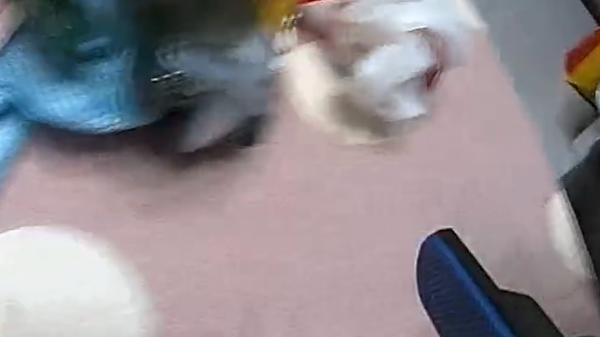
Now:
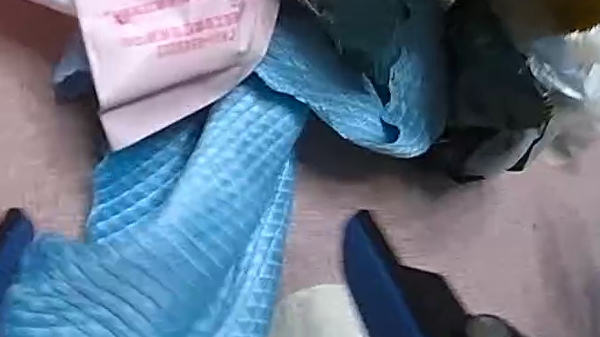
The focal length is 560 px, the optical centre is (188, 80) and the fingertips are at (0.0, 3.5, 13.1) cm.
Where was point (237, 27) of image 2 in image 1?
out of view
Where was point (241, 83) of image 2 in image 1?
out of view
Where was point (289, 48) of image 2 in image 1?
[19, 52]
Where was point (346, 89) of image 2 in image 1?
[56, 81]
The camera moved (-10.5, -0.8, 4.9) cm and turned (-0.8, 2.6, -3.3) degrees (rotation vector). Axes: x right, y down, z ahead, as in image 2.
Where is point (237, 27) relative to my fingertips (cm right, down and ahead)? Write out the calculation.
Same point in image 1: out of view, so can't triangulate
Depth ≈ 13.1 cm
Right of the camera = (x - centre x) × depth / focal length = (237 - 188) × 13.1 / 560 = 1.1 cm
Down from the camera = (y - centre y) × depth / focal length = (27 - 80) × 13.1 / 560 = -1.2 cm
From the fingertips = (right, down, depth) - fingertips = (1.1, -1.2, 13.1) - (0.0, 3.5, 13.1) = (1.1, -4.7, 0.0) cm
Between the fingers? no
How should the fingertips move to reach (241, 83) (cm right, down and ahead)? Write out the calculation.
Same point in image 1: out of view, so can't triangulate
Depth ≈ 14.8 cm
Right of the camera = (x - centre x) × depth / focal length = (241 - 188) × 14.8 / 560 = 1.4 cm
Down from the camera = (y - centre y) × depth / focal length = (83 - 80) × 14.8 / 560 = 0.1 cm
From the fingertips = (right, down, depth) - fingertips = (1.4, 0.1, 14.8) - (0.0, 3.5, 13.1) = (1.4, -3.4, 1.7) cm
Between the fingers? no
